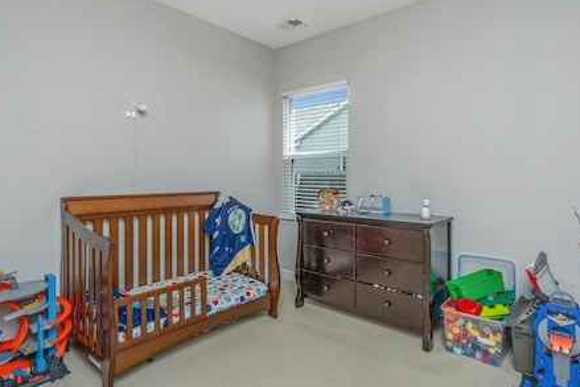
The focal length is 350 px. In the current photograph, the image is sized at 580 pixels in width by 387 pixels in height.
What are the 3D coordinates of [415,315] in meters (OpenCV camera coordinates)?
(0.90, 0.87, 2.58)

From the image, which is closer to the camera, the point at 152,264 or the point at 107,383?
the point at 107,383

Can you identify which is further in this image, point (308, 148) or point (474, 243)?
point (308, 148)

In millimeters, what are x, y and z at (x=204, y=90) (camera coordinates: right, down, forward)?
(-861, -1033, 3463)

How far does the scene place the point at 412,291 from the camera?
2585mm

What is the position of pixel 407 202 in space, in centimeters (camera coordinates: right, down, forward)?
(106, 8, 320)

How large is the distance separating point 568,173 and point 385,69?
5.51ft

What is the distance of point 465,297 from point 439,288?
0.35 meters

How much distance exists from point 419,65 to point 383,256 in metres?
1.71

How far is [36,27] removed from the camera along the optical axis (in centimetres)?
236

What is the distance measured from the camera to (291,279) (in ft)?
13.5

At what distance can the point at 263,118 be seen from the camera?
13.5 feet

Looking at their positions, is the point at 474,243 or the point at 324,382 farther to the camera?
the point at 474,243

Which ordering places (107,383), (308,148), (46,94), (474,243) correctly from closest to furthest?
(107,383) → (46,94) → (474,243) → (308,148)

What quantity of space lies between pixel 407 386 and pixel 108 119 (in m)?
2.82

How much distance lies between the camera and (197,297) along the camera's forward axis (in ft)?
8.42

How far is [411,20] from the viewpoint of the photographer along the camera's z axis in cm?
311

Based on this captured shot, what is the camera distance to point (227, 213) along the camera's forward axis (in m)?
3.17

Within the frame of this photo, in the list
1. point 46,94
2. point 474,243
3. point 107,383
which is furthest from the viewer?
point 474,243

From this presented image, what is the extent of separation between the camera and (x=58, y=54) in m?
2.47

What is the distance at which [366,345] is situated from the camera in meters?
2.59

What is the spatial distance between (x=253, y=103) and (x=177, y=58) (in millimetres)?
1016

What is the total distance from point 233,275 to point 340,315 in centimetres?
101
